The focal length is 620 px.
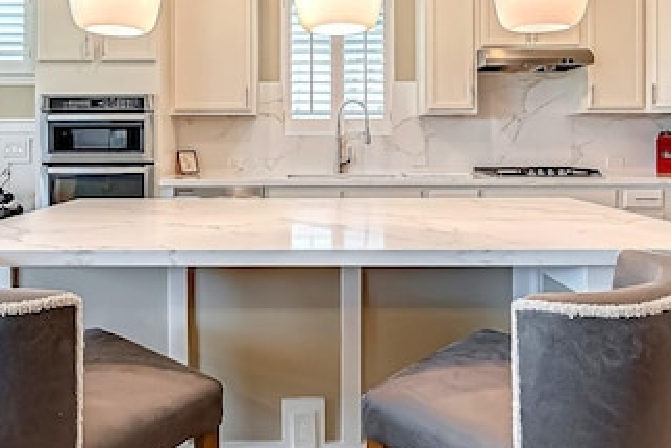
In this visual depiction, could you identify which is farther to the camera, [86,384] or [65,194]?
[65,194]

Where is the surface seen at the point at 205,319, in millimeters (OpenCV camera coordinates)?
(-389, 275, 1940)

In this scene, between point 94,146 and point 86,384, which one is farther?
point 94,146

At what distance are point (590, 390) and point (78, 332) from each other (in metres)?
0.86

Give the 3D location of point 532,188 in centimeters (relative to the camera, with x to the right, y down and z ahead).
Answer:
(119, -23, 372)

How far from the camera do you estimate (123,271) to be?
6.26ft

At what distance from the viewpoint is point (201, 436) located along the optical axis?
1466 millimetres

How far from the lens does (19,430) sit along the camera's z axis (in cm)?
109

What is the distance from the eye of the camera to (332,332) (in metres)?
1.96

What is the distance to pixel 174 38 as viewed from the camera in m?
3.94

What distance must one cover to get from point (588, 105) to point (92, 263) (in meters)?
3.47

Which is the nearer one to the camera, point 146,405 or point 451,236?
point 146,405

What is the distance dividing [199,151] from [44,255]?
297 centimetres

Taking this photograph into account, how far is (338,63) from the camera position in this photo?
422 centimetres

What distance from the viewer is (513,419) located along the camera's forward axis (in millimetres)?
1103

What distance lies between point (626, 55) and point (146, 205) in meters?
3.17

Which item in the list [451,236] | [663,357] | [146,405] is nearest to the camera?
[663,357]

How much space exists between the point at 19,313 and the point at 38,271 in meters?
0.95

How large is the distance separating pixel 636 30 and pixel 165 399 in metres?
3.73

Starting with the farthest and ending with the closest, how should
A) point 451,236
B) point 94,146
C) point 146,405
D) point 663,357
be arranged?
point 94,146 → point 451,236 → point 146,405 → point 663,357

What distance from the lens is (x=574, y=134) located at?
426 cm

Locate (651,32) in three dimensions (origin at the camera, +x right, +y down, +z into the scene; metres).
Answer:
(2.03, -1.24, 3.82)

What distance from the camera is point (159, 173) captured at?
3.79m
